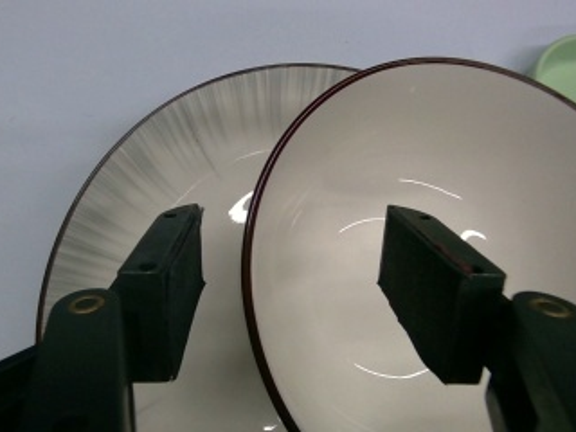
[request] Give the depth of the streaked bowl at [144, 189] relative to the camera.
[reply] 14.3 cm
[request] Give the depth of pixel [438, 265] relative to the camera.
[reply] 7.7 cm
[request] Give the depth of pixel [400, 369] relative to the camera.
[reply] 15.3 cm
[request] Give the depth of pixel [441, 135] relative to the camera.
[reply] 13.4 cm
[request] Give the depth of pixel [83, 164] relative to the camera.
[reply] 15.9 cm
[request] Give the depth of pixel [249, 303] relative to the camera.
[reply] 8.3 cm
